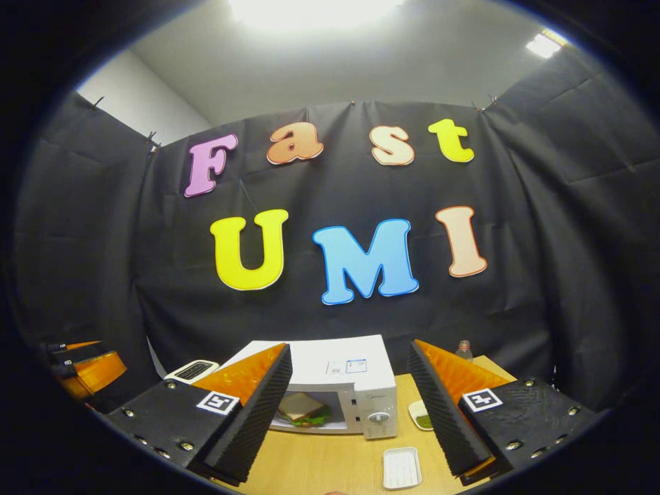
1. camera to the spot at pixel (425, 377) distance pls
9.9 centimeters.
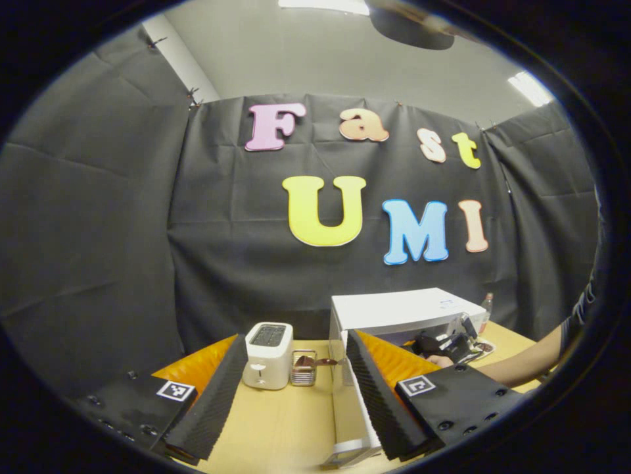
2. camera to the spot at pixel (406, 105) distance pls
98.7 centimeters.
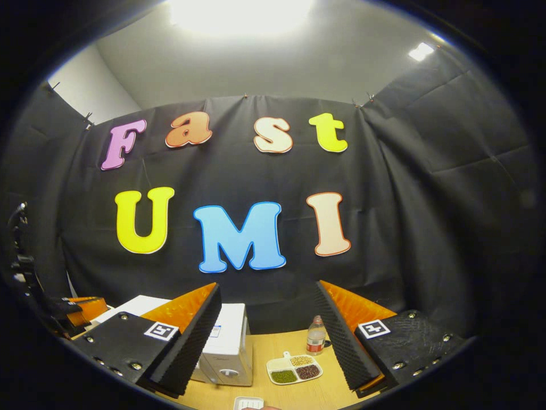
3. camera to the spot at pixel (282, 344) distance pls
47.8 centimeters.
